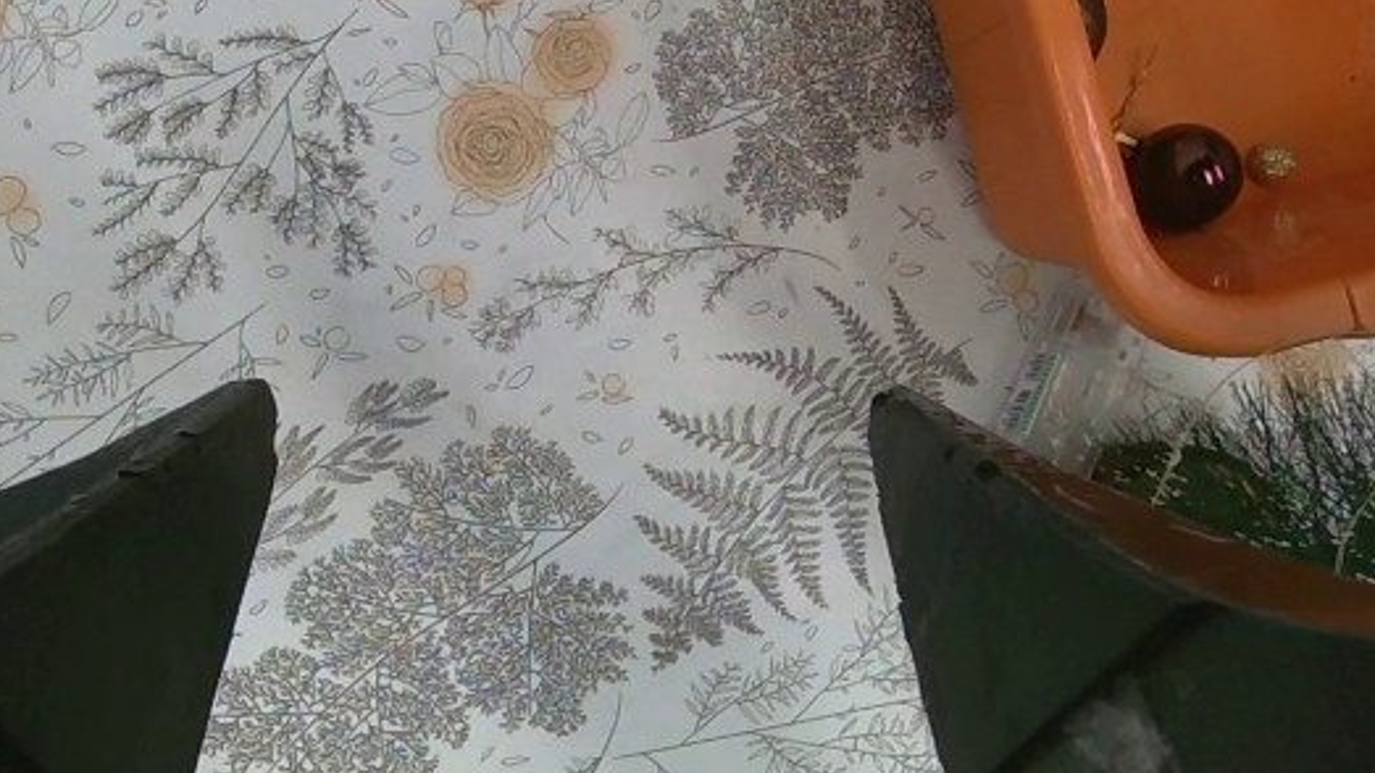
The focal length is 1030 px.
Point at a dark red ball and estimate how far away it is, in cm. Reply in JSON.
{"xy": [1187, 164], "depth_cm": 35.4}
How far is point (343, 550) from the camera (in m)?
0.338
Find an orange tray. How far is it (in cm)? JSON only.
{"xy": [1263, 3], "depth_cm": 39.7}
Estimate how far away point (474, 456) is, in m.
0.346
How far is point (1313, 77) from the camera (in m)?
0.399
